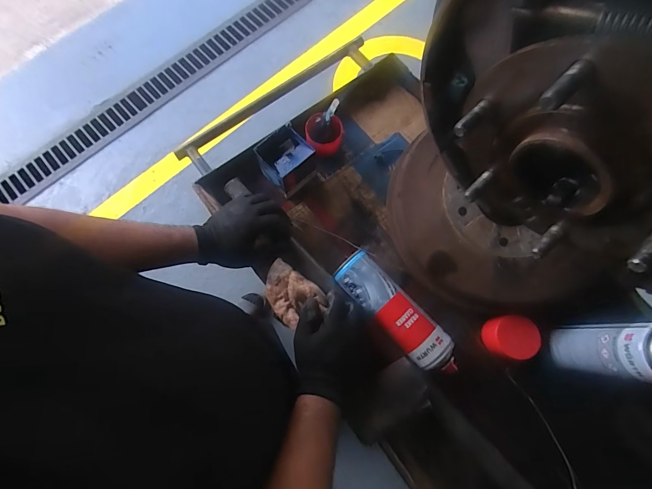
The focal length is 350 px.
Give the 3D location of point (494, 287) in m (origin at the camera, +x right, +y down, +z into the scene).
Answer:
(0.240, 0.061, 0.519)

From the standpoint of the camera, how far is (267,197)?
1.853ft

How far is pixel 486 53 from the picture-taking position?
11.47 inches

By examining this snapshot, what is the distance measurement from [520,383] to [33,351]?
2.178ft

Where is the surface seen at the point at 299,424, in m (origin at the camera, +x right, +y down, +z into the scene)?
(-0.032, 0.211, 0.421)

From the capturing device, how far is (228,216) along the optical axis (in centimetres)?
53.4

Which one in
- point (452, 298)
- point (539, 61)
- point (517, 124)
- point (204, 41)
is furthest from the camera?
point (204, 41)

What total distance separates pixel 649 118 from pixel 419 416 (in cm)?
44.4

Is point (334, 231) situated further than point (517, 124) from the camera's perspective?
Yes

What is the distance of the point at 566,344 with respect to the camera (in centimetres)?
52.5

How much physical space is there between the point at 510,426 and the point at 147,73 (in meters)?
1.959

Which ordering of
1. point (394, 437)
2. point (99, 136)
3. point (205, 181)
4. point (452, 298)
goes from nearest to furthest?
point (394, 437), point (452, 298), point (205, 181), point (99, 136)

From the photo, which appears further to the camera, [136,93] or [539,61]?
[136,93]

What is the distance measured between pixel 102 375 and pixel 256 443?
0.694 feet

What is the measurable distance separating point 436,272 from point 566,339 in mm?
202

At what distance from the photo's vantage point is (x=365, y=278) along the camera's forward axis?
0.545 m

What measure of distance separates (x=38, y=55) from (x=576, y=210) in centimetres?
231.0

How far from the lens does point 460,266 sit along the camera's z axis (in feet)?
1.736

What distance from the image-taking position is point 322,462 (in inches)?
15.44

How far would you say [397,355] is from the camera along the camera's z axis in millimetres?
529

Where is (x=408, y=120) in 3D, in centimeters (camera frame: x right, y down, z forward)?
(16.2, -24.4, 70.0)

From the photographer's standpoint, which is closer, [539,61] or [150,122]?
[539,61]

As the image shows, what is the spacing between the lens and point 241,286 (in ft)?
1.808
